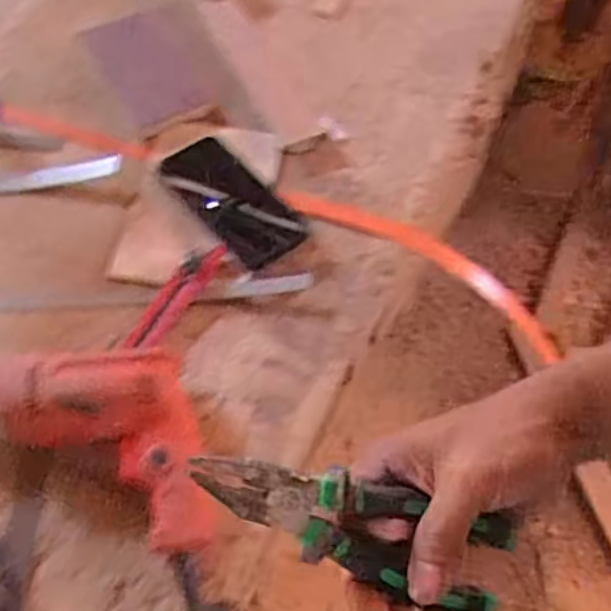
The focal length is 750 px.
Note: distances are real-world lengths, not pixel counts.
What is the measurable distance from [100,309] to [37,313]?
0.06m

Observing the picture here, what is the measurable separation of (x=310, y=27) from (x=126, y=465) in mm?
569

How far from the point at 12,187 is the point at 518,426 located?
60.5 centimetres

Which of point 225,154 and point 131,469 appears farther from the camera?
point 225,154

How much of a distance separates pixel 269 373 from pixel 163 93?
37.3cm

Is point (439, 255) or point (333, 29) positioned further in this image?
point (333, 29)

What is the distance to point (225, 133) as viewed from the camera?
0.80 m

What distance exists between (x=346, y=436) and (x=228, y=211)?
32.26 inches

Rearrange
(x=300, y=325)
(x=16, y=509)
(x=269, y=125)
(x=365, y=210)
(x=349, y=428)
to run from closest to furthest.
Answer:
(x=16, y=509)
(x=300, y=325)
(x=365, y=210)
(x=269, y=125)
(x=349, y=428)

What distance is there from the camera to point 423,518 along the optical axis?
0.35m

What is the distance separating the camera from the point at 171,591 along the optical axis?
546 millimetres

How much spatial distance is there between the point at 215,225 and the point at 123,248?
0.300 feet

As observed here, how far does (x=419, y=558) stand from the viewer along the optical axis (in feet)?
1.15

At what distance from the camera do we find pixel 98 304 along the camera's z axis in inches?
27.53

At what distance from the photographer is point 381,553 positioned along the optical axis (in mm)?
355

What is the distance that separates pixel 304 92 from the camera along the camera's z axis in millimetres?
868

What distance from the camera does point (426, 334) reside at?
1.60 meters

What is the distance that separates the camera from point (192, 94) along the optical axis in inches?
32.83

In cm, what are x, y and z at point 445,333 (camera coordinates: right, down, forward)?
(29.8, 6.2, 161.4)

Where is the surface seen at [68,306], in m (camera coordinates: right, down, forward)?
(-0.222, 0.002, 0.696)

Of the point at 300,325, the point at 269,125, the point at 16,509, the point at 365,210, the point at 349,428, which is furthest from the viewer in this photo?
the point at 349,428

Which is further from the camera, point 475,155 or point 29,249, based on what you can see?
point 475,155

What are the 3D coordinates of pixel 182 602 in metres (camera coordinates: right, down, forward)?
(-0.092, 0.222, 0.540)
